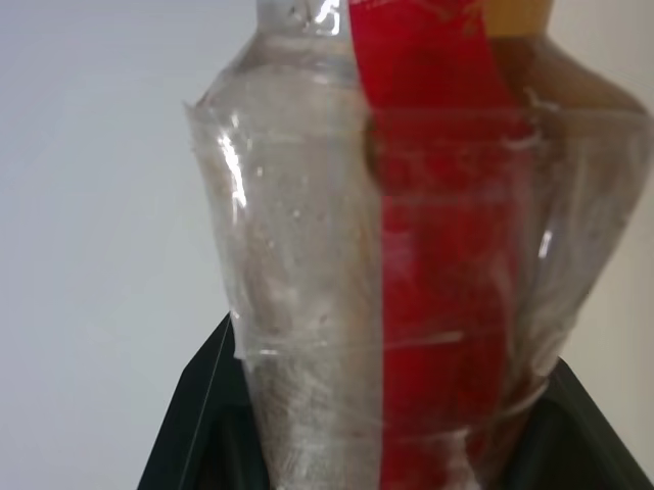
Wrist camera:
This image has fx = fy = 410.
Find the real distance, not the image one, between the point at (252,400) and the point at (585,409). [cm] around 6 cm
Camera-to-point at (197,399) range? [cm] around 6 cm
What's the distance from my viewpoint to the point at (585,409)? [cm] around 7 cm
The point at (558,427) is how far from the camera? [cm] around 7 cm
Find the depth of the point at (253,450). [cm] around 6 cm
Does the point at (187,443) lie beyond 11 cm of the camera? no
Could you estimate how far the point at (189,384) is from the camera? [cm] around 7 cm
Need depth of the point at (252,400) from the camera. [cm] around 6 cm
